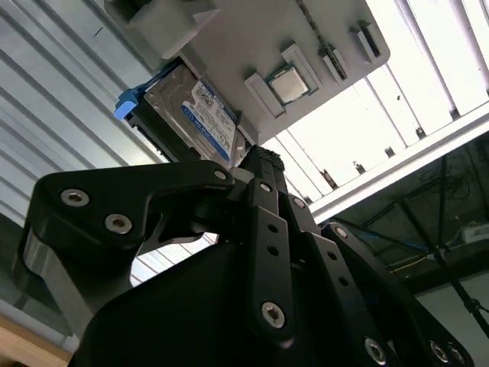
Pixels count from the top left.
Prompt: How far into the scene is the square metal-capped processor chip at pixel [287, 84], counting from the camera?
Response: about 32.1cm

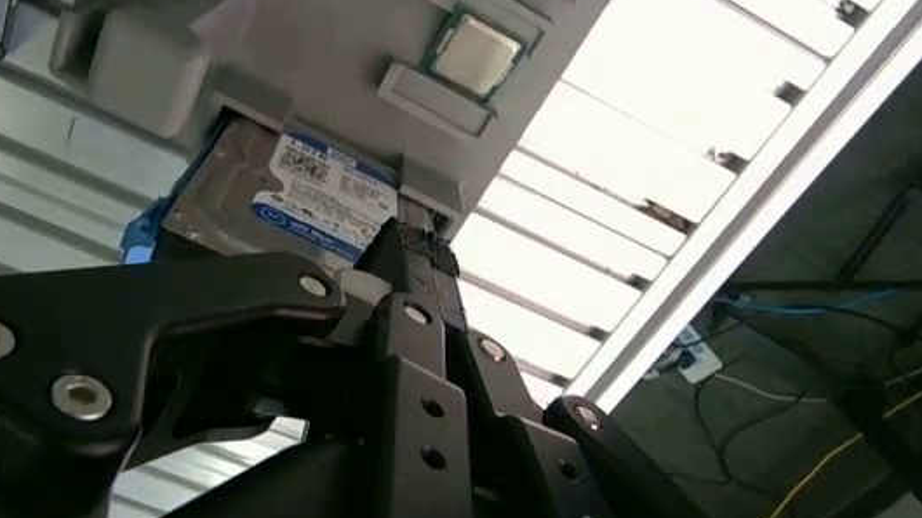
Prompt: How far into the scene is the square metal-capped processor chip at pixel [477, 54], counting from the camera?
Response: about 31.4cm

